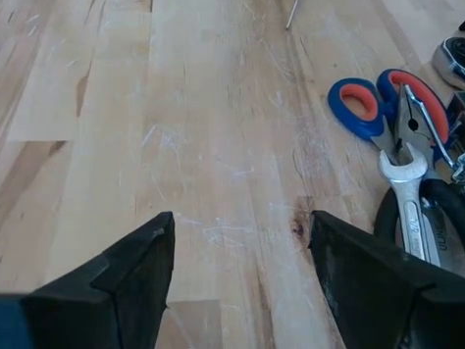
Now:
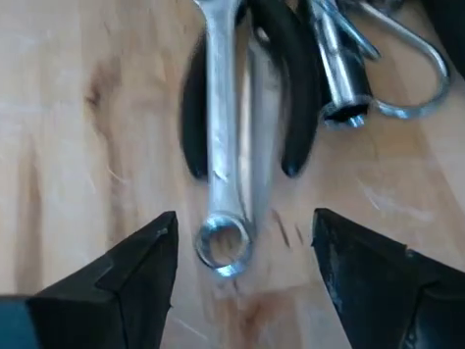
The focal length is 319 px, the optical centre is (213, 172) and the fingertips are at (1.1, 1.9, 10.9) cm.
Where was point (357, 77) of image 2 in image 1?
out of view
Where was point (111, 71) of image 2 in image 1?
[308, 207]
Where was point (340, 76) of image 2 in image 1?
out of view
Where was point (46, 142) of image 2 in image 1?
[267, 261]
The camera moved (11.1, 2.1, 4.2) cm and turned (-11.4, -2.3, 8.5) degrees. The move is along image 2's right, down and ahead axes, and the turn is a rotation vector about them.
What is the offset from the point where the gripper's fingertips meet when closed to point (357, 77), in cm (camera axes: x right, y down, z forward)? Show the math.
Same point in image 1: out of view, so can't triangulate
Estimated depth: about 11.7 cm
Right of the camera = (x - centre x) * depth / focal length = (357 - 213) * 11.7 / 319 = 5.3 cm
Down from the camera = (y - centre y) * depth / focal length = (77 - 172) * 11.7 / 319 = -3.5 cm
From the fingertips = (right, down, depth) - fingertips = (5.3, -3.5, 11.7) - (1.1, 1.9, 10.9) = (4.2, -5.4, 0.8) cm
Between the fingers? no
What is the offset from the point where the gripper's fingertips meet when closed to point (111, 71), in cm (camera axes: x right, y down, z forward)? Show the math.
Same point in image 1: (308, 207)
Lens distortion: small
Corrected for the turn = (308, 207) rotated by (11.4, 2.3, -8.5) degrees = (322, 128)
Shift in x = 322 - 111 = 211 px
Pixels from centre = 322 - 213 = 109 px
Depth = (focal length * move right - pixels from centre * move ahead) / shift = (319 * 11.1 - 109 * 4.2) / 211 = (3540.9 - 457.8) / 211 = 3083.1 / 211 = 14.6 cm
Right of the camera = (x - centre x) * depth / focal length = (111 - 213) * 14.6 / 319 = -4.7 cm
Down from the camera = (y - centre y) * depth / focal length = (71 - 172) * 14.6 / 319 = -4.6 cm
From the fingertips = (right, down, depth) - fingertips = (-4.7, -4.6, 14.6) - (1.1, 1.9, 10.9) = (-5.8, -6.5, 3.7) cm
Between the fingers? no
